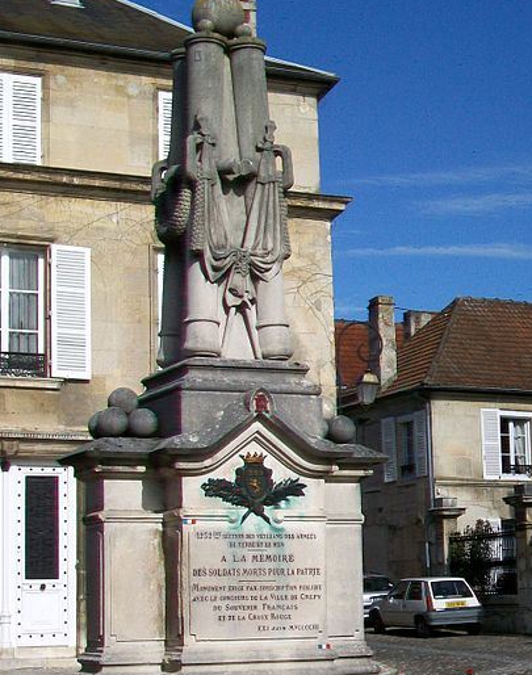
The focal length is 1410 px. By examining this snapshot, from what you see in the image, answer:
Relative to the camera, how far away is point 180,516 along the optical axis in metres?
9.00

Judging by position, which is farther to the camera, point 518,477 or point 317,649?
point 518,477

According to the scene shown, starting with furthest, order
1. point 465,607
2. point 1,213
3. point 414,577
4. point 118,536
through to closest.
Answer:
point 414,577
point 465,607
point 1,213
point 118,536

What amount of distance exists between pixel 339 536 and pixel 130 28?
16.5 m

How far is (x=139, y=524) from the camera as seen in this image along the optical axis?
9113 millimetres

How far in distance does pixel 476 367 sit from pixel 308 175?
1591cm

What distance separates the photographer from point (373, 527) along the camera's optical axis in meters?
39.5

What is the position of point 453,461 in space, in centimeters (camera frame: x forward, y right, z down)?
(3700, 491, 325)

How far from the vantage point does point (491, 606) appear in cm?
3078

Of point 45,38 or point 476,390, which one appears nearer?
point 45,38

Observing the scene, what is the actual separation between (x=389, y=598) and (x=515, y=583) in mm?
3156

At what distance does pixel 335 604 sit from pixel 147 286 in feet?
43.7

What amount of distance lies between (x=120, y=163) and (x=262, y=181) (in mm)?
13169

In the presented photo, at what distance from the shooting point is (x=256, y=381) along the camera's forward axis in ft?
31.3

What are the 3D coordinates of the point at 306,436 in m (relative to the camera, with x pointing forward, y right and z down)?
(9.44, 0.27, 0.66)

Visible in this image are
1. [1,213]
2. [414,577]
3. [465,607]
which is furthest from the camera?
[414,577]

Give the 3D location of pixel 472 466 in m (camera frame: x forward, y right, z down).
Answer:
(37.19, 5.42, 3.40)

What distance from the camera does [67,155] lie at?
2248 cm

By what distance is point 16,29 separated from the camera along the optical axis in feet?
74.1

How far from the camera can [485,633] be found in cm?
3078

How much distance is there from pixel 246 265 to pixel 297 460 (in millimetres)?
1394

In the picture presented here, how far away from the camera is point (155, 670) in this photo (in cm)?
894

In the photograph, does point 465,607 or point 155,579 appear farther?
point 465,607
